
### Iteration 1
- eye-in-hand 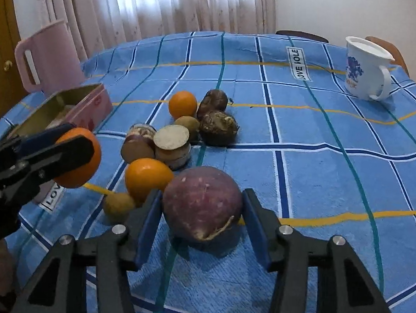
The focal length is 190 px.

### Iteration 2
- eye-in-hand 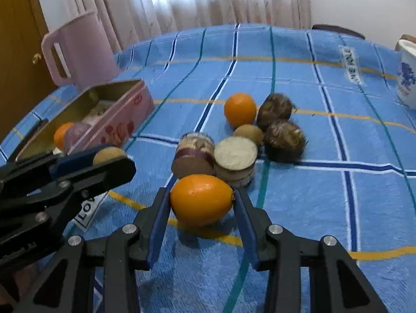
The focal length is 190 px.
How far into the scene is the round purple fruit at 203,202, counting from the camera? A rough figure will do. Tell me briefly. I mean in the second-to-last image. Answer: Its depth is about 10 cm.
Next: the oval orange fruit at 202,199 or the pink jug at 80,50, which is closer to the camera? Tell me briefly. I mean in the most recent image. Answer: Closer: the oval orange fruit
